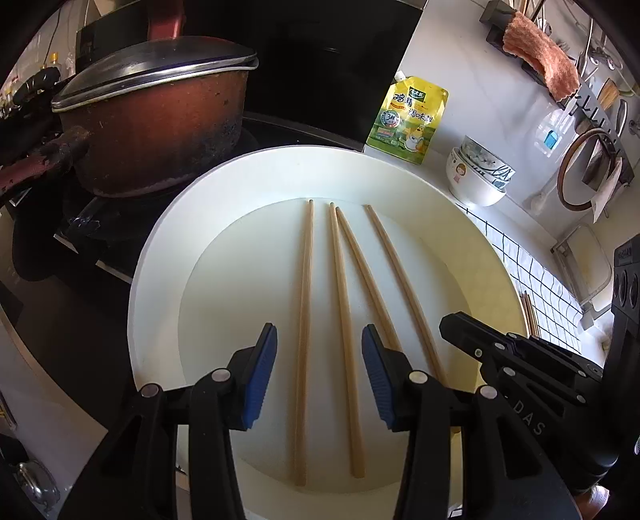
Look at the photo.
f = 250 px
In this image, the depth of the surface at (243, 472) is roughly 9.4 cm.
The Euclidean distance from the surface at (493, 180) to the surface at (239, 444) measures 48.4 cm.
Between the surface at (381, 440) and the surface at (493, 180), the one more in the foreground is the surface at (381, 440).
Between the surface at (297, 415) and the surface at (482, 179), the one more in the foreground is the surface at (297, 415).
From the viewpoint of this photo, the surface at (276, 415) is 12.9 cm away.
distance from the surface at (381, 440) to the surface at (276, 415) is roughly 7.4 cm
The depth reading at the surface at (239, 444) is 11.2 cm.
